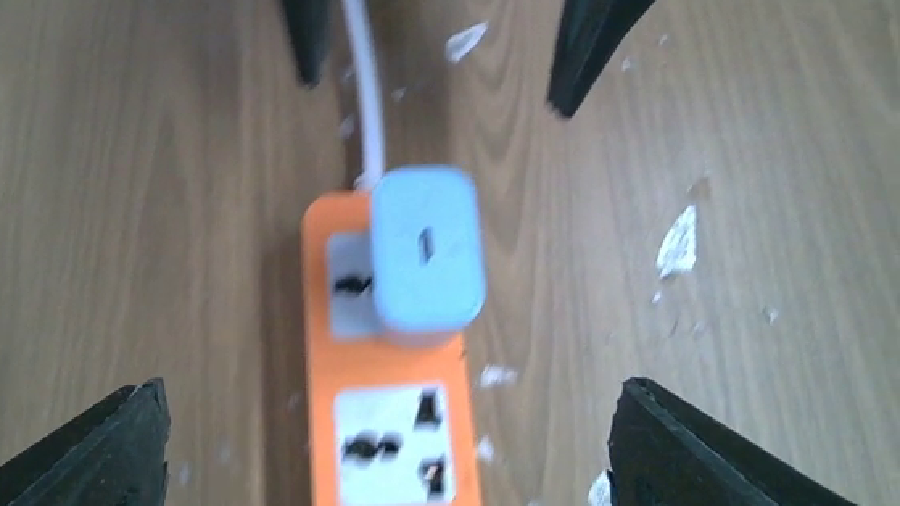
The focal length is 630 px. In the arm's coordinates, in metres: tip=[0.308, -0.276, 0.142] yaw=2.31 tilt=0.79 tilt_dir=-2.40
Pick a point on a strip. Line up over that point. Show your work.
Strip: pixel (393, 464)
Spot straight below the gripper: (389, 422)
Error right in the image ≈ 0.001 m
Error up in the image ≈ -0.012 m
Image right, in the arm's axes = (cos(yaw), sin(yaw)) = (cos(2.31), sin(2.31)) = (-0.674, 0.739)
Image up, in the arm's axes = (-sin(yaw), cos(yaw)) = (-0.739, -0.674)
Move = error right · image right + error up · image up = 0.001 · (-0.674, 0.739) + (-0.012) · (-0.739, -0.674) = (0.008, 0.009) m
Goal = tip + move = (0.308, -0.276) + (0.008, 0.009) = (0.316, -0.267) m
Length of the move = √(0.008² + 0.009²) = 0.012 m
Lined up already (within 0.02 m)? 0.012 < 0.02, so yes
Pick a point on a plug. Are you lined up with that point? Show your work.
Plug: pixel (422, 250)
Spot straight below the gripper: (389, 422)
Error right in the image ≈ 0.009 m
Error up in the image ≈ 0.042 m
Image right, in the arm's axes = (cos(yaw), sin(yaw)) = (cos(2.31), sin(2.31)) = (-0.674, 0.739)
Image up, in the arm's axes = (-sin(yaw), cos(yaw)) = (-0.739, -0.674)
Move = error right · image right + error up · image up = 0.009 · (-0.674, 0.739) + 0.042 · (-0.739, -0.674) = (-0.037, -0.022) m
Goal = tip + move = (0.308, -0.276) + (-0.037, -0.022) = (0.271, -0.298) m
Length of the move = √((-0.037)² + (-0.022)²) = 0.043 m
Lined up (within 0.02 m)? 0.043 ≥ 0.02, so no
